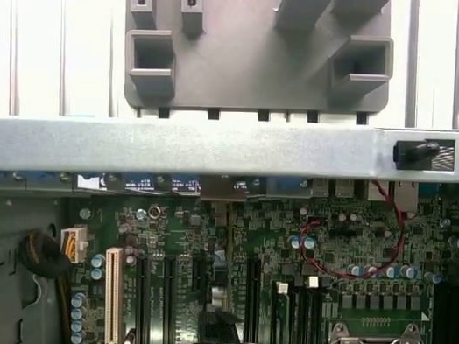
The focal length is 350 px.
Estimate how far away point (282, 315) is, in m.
0.244
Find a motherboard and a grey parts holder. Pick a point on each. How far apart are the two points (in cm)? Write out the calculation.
Motherboard: at (272, 254), depth ≈ 25.8 cm
Grey parts holder: at (258, 52), depth ≈ 27.3 cm
Difference across the image ≈ 15.8 cm
Depth difference = 27.3 − 25.8 = 1.5 cm
Distance = √(difference across the image² + depth difference²) = √(15.8² + 1.5²) = 15.9 cm
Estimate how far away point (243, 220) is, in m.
0.258
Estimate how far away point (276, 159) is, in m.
0.106
